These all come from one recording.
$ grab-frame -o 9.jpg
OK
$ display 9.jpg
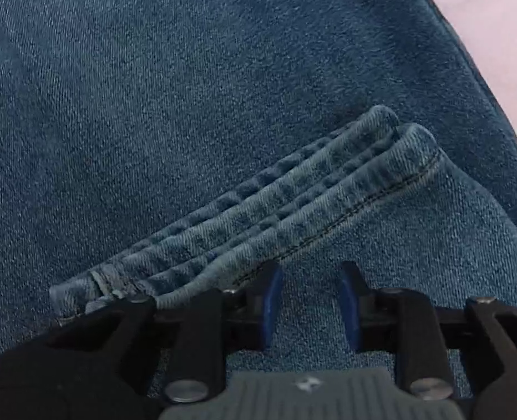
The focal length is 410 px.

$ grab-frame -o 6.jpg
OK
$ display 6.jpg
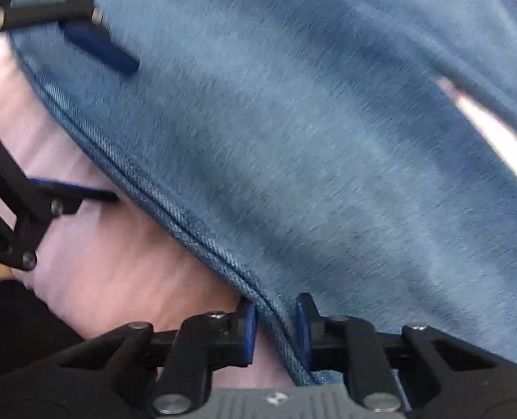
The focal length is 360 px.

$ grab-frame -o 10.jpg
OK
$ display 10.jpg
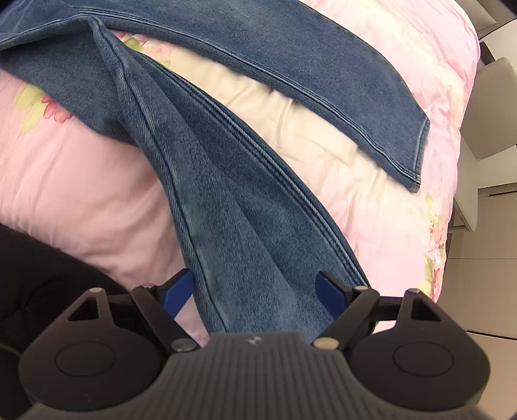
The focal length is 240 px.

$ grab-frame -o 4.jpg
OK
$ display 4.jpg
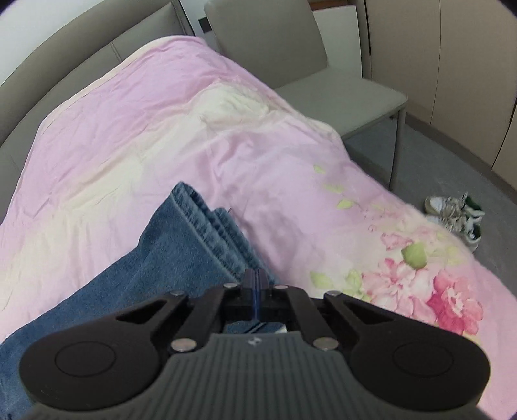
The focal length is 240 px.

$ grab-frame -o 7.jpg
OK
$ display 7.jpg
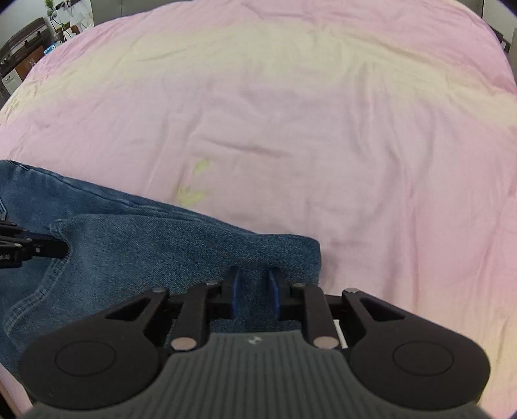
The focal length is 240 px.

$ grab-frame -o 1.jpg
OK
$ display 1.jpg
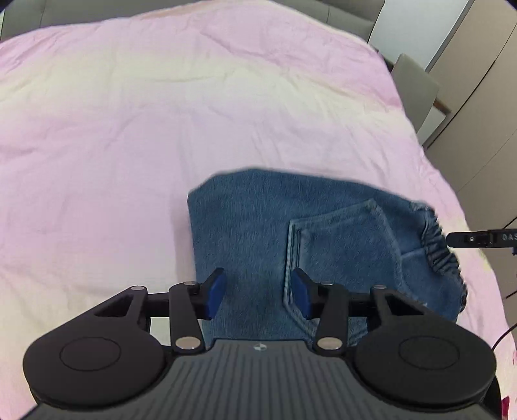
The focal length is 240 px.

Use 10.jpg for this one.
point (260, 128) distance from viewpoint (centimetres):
23
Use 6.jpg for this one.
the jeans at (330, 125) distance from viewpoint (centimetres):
18
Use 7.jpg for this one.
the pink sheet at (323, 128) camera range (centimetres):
23
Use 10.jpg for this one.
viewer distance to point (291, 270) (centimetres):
22
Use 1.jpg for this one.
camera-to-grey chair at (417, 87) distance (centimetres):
92
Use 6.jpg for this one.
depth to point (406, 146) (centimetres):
18
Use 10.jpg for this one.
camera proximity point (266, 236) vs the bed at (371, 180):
point (266, 236)
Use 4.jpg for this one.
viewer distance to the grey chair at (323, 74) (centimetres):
82
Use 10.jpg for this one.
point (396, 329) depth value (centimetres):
6
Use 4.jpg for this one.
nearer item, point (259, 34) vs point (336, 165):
point (336, 165)
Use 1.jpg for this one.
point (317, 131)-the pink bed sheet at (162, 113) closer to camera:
pink bed sheet at (162, 113)
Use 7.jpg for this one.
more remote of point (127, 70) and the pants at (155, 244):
point (127, 70)
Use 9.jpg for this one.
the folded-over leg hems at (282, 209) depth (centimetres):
16
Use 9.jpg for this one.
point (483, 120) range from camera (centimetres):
18
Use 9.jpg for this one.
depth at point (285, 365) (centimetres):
15
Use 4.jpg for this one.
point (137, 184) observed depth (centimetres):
38
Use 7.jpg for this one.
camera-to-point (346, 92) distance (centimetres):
26
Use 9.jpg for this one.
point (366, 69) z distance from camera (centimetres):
17
